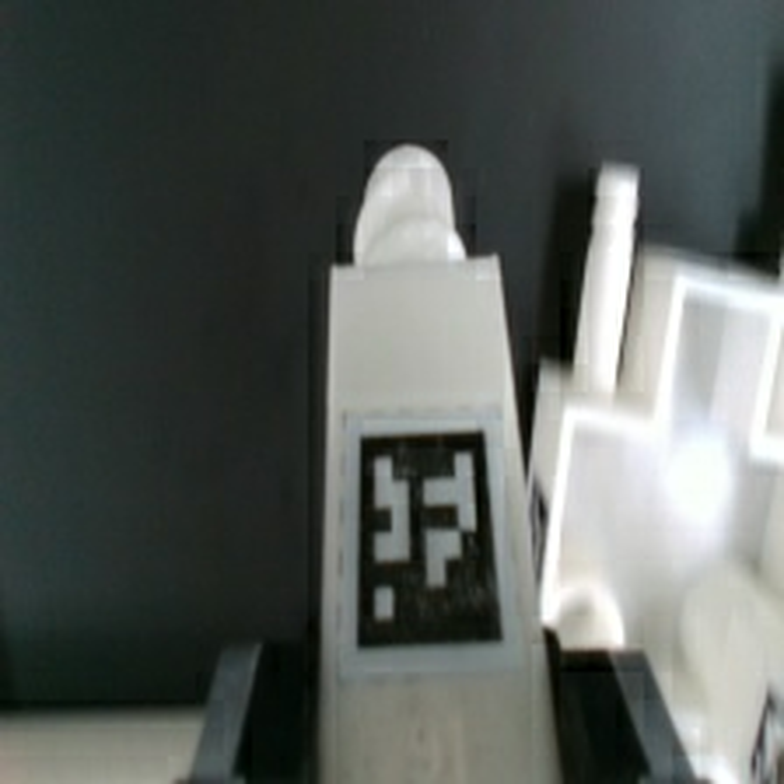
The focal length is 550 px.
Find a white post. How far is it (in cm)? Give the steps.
Location: (607, 267)
Edge pixels: (584, 276), (629, 282)
Size in the image = √((629 − 584)² + (282 − 276)²) = 45 px
Physical size ≈ 1.6 cm
Distance = focal length × physical size / size in the image = 550 × 1.6 / 45 = 19.6 cm
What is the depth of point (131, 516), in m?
0.221
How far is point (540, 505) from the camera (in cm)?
20.9
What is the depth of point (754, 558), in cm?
23.0
